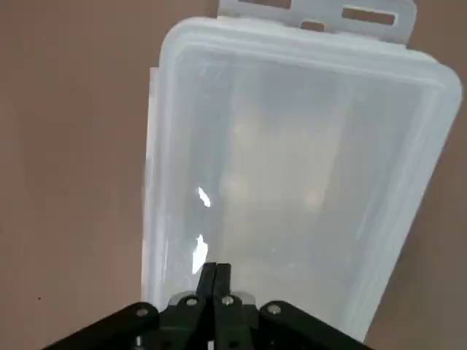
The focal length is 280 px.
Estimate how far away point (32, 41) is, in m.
0.25
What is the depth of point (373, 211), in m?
0.24
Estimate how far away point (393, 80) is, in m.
0.18
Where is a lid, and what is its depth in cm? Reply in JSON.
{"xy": [297, 138], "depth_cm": 25.9}
